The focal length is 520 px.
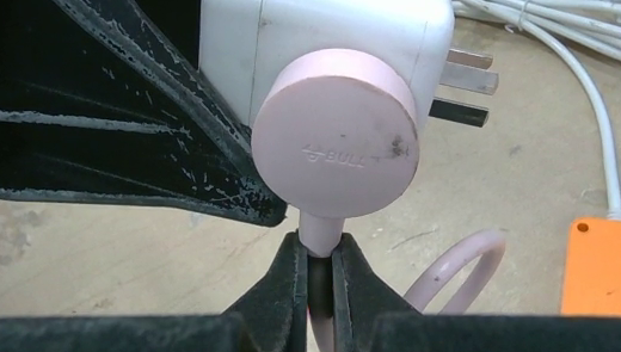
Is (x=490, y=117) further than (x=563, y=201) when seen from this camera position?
Yes

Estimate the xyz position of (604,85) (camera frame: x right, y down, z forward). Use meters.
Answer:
(0.214, -0.066, 0.364)

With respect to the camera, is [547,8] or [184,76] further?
[547,8]

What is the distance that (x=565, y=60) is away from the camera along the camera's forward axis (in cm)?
37.9

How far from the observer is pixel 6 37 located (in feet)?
0.366

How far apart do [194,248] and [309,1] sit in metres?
0.292

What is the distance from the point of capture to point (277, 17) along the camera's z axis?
0.111 meters

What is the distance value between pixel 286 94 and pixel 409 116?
0.025 metres

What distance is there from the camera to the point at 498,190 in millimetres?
339

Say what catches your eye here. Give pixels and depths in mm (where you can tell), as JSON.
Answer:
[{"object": "pink cord", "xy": [318, 241]}, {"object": "prongs", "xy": [469, 79]}, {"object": "round pink plug", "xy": [336, 147], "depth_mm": 108}, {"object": "socket", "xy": [620, 272], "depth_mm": 259}]

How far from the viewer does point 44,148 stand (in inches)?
5.08

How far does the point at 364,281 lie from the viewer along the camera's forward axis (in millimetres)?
104

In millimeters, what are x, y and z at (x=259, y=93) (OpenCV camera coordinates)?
(-12, -19, 121)

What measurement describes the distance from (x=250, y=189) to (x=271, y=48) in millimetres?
35

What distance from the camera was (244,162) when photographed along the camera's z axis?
4.90 inches

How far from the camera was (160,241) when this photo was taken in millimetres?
387

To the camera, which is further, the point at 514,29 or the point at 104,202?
the point at 514,29

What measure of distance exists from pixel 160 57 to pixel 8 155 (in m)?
0.049
